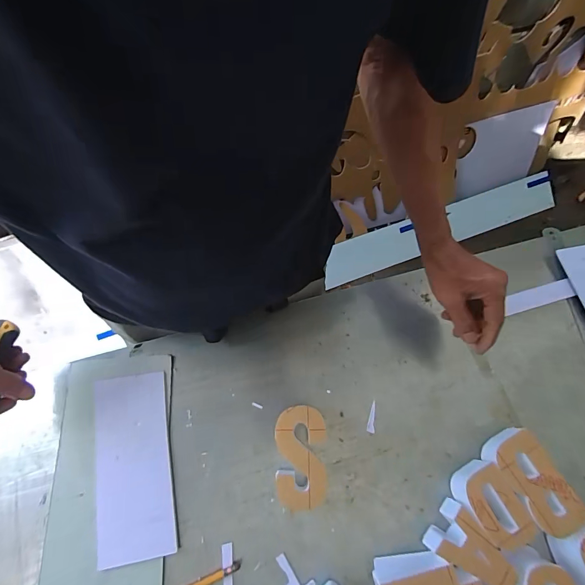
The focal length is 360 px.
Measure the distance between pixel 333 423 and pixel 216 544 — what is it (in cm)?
19.9

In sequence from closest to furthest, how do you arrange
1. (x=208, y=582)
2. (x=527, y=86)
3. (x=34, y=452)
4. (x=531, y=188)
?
(x=208, y=582)
(x=34, y=452)
(x=527, y=86)
(x=531, y=188)

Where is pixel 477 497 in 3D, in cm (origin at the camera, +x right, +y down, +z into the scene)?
(21.2, 23.4, 40.8)

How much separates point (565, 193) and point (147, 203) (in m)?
1.81

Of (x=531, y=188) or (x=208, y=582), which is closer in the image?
(x=208, y=582)

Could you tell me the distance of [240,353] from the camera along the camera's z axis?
50.9cm

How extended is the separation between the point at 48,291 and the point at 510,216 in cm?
173.2

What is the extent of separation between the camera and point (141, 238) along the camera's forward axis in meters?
0.28

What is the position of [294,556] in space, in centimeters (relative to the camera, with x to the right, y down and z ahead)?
(0.2, 31.2, 42.0)

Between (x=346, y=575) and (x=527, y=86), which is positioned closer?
(x=346, y=575)

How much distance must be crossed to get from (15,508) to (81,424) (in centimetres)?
11.4

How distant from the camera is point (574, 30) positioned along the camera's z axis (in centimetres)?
105.4

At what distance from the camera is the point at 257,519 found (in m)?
0.43

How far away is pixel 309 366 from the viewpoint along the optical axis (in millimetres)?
507

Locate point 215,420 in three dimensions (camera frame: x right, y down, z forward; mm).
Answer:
(-103, 172, 475)

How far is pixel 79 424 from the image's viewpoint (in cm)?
46.7

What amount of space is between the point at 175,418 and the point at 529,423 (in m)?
0.48

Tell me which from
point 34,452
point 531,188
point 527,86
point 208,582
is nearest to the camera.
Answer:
point 208,582

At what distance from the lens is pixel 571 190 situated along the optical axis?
149.9cm

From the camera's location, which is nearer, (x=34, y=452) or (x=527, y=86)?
(x=34, y=452)

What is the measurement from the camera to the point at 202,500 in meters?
0.44

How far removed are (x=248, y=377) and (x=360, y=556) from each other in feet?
0.83

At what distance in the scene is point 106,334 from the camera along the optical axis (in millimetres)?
1220
